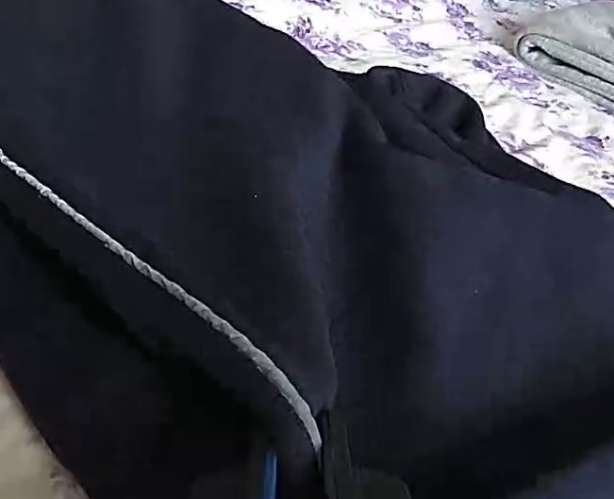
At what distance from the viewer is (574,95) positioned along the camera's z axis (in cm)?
43.3

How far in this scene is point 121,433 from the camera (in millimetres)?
126

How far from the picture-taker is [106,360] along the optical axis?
139 mm

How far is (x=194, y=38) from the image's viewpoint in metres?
0.275

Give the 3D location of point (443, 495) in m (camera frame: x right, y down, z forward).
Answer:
(0.033, 0.059, 0.128)

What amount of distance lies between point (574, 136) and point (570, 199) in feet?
0.608

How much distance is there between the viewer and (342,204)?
199 millimetres

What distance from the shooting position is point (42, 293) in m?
0.152

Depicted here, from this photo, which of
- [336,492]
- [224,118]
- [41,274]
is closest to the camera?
[336,492]

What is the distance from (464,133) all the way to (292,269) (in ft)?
0.452

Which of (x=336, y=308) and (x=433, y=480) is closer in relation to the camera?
(x=433, y=480)

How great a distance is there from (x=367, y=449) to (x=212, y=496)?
2.33 inches

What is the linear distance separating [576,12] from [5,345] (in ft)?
1.774

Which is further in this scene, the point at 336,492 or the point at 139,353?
the point at 139,353

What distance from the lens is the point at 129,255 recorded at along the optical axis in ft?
0.448

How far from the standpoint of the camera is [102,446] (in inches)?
4.86

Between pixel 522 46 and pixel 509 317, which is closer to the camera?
pixel 509 317

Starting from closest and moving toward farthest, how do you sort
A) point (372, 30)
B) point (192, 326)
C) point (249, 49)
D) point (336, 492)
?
point (336, 492) < point (192, 326) < point (249, 49) < point (372, 30)

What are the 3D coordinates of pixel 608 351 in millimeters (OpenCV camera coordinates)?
(96, 31, 164)

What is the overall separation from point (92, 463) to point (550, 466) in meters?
0.115

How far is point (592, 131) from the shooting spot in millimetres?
373

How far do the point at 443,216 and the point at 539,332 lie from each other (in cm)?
5.0

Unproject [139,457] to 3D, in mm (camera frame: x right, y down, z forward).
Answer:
(-38, 47, 122)
